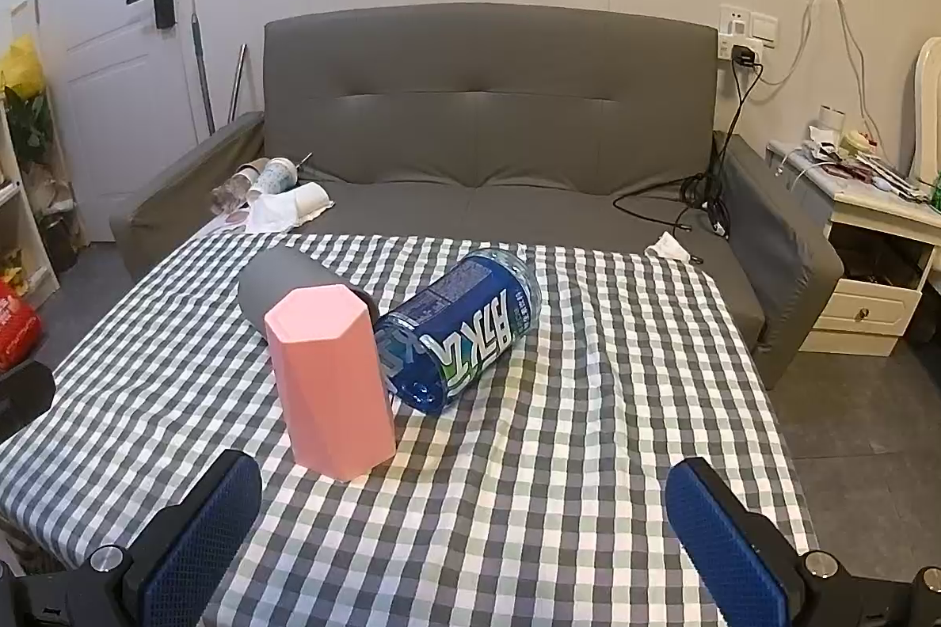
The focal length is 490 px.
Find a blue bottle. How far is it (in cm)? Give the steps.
Location: (463, 321)
Edges: (423, 289), (491, 363)
Size in the image = sqrt((491 - 423)**2 + (363 - 289)**2) = 100 px
True size ~ 6.1 cm
Distance from the camera = focal length * true size / size in the image = 490 * 6.1 / 100 = 29.9 cm
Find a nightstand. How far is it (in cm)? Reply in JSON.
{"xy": [868, 246], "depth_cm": 98.8}
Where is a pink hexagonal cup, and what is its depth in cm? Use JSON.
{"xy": [318, 332], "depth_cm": 21.9}
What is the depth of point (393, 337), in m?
0.28
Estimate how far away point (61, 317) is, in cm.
126.6
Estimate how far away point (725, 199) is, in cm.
96.7
